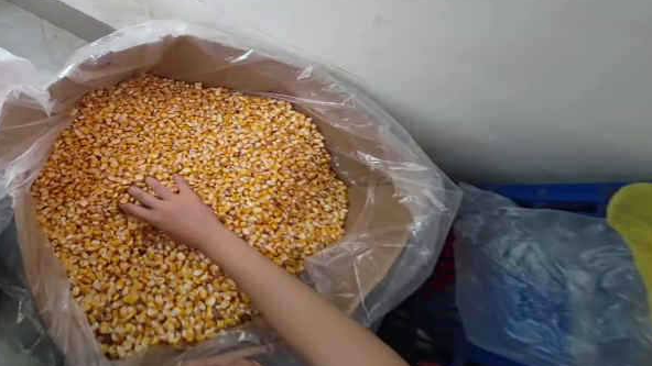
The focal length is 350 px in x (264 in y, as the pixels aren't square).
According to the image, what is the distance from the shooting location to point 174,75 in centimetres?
47.5

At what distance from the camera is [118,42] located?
1.050 ft

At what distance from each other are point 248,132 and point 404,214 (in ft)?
0.706

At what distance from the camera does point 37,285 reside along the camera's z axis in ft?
0.891

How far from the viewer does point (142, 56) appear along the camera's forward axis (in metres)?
0.352

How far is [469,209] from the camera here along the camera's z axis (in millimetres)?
591

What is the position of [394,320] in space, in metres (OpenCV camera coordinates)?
(0.071, 0.245, 0.679)

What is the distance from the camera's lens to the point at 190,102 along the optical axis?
479mm

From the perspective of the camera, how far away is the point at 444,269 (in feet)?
2.143

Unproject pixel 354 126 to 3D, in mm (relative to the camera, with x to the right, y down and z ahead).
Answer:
(40, -97, 521)

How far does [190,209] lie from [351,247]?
0.188 metres

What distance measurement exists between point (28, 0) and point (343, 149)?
0.667 m

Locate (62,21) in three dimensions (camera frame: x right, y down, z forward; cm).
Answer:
(-46.0, -39.4, 47.9)

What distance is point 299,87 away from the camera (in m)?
0.500

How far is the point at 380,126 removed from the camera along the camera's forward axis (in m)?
0.525
